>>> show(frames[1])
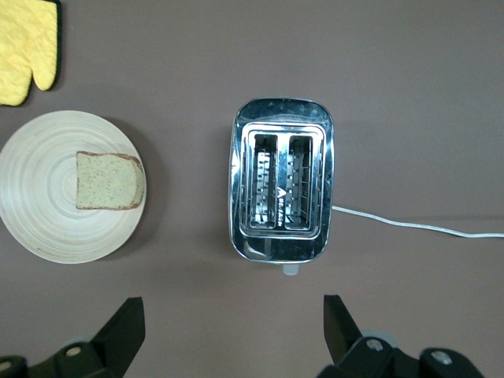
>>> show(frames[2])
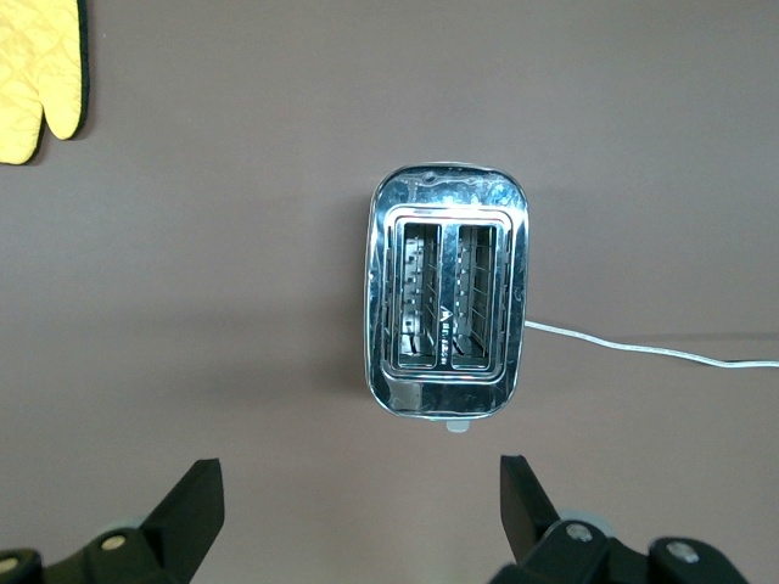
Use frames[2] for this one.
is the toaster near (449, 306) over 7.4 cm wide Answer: yes
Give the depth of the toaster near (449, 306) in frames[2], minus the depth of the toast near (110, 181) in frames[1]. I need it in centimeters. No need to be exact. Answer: -13
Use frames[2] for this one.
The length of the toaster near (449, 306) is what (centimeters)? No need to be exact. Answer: 25
